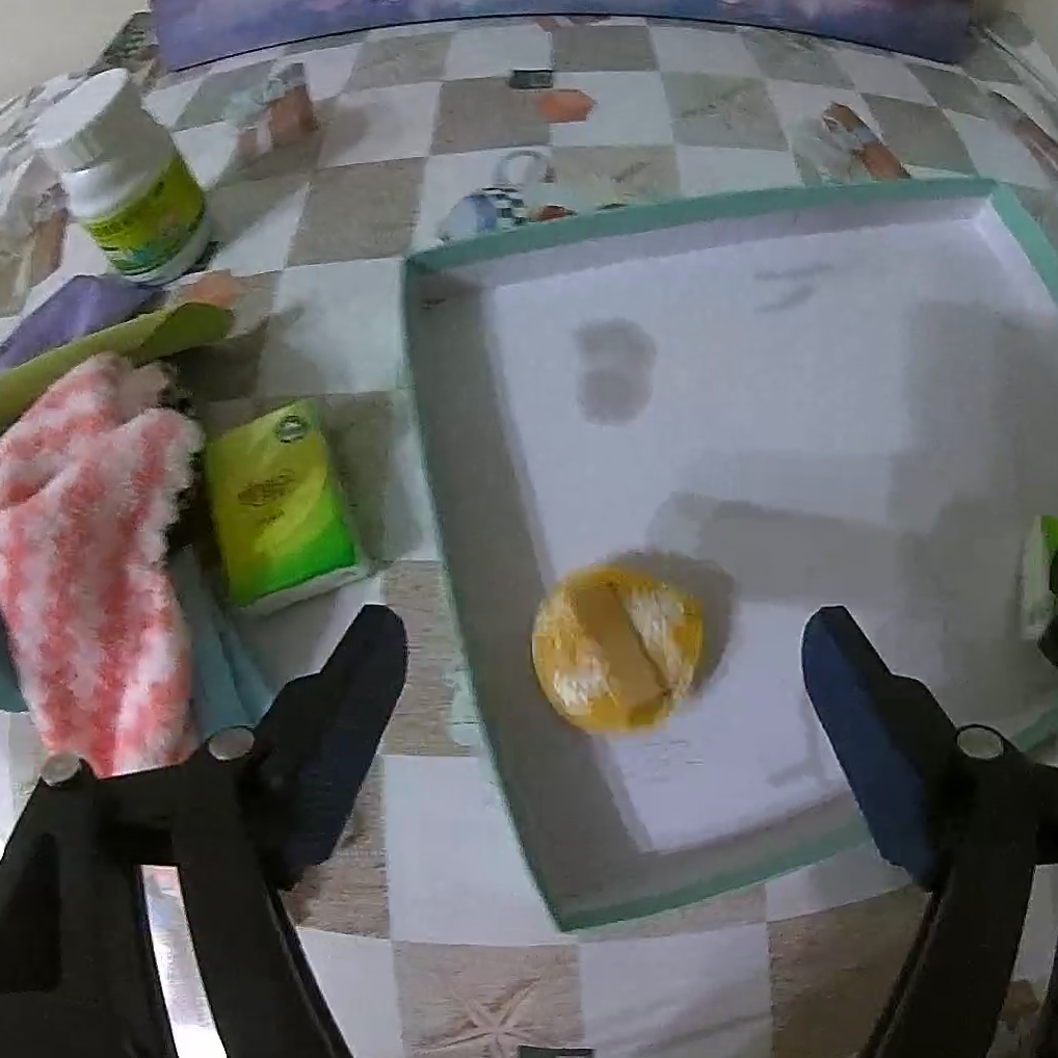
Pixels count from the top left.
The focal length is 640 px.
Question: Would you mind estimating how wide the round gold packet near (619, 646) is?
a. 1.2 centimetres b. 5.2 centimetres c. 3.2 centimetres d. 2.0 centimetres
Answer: b. 5.2 centimetres

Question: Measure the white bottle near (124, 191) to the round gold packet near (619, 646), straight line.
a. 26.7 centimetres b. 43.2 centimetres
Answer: a. 26.7 centimetres

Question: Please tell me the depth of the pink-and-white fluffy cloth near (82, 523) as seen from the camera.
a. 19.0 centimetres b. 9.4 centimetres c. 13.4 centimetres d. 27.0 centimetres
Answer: c. 13.4 centimetres

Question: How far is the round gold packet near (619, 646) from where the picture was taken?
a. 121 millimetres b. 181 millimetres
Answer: b. 181 millimetres

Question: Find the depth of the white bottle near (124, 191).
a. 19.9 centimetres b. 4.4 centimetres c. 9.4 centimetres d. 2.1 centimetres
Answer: a. 19.9 centimetres

